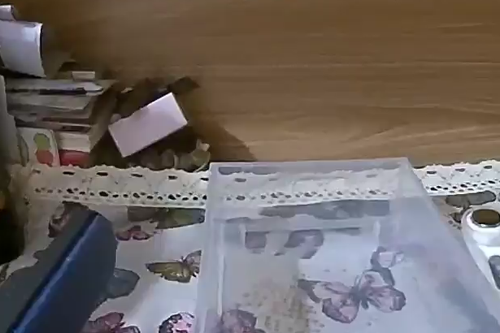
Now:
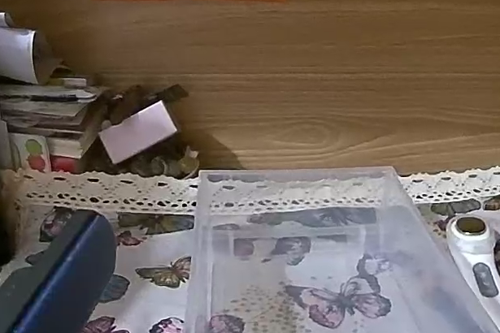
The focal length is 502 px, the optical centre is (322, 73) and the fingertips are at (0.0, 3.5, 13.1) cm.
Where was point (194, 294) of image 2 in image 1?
[204, 289]
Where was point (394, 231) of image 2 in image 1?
[409, 223]
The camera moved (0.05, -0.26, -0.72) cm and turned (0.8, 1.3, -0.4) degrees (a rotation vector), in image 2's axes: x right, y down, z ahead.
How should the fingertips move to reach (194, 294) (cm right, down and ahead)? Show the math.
Match in image 1: (204, 289)
Lens distortion: too large to triangulate
Estimated depth ≈ 25.5 cm
Right of the camera ≈ -7.2 cm
Down from the camera ≈ 12.4 cm
From the fingertips = (right, down, depth) − fingertips = (-7.2, 12.4, 25.5) − (0.0, 3.5, 13.1) = (-7.2, 8.9, 12.4) cm
Between the fingers? no
